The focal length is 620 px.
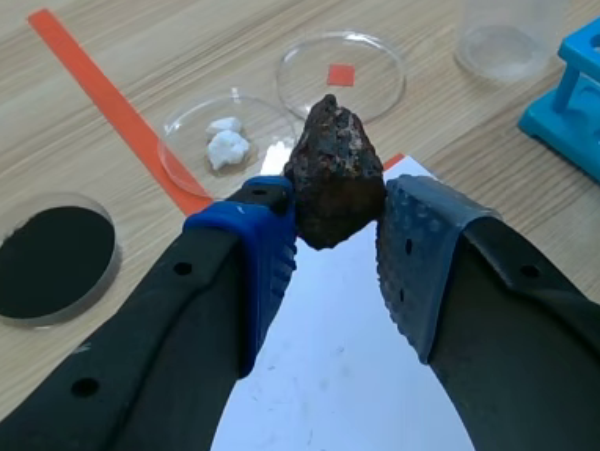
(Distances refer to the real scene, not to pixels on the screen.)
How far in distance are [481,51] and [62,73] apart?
1.005 feet

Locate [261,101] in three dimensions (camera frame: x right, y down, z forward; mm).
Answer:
(-27, -87, 430)

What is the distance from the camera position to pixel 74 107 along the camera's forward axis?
440 millimetres

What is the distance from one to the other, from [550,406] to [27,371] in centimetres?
30.3

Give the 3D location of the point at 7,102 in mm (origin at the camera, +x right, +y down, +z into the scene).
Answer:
(-216, -91, 447)

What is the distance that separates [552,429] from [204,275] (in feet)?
0.185

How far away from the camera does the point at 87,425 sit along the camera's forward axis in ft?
0.232

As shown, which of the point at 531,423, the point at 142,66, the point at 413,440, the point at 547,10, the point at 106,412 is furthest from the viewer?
the point at 142,66

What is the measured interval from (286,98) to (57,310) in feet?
0.676

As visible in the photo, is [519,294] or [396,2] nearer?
[519,294]

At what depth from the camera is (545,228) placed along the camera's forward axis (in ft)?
1.177

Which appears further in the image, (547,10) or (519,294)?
(547,10)

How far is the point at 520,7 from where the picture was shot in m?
0.376

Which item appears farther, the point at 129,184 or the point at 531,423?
the point at 129,184

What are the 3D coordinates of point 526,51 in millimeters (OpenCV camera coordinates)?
(150, -115, 408)

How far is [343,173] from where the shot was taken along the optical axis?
0.139 m

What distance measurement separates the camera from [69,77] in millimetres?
458

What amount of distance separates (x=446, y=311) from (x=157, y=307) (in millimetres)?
57

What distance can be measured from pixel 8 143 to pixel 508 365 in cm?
40.8

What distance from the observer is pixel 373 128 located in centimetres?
41.0

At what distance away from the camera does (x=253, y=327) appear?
0.123m

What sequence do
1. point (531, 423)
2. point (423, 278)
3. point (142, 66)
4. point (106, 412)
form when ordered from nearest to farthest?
1. point (106, 412)
2. point (531, 423)
3. point (423, 278)
4. point (142, 66)

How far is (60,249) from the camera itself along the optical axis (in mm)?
364
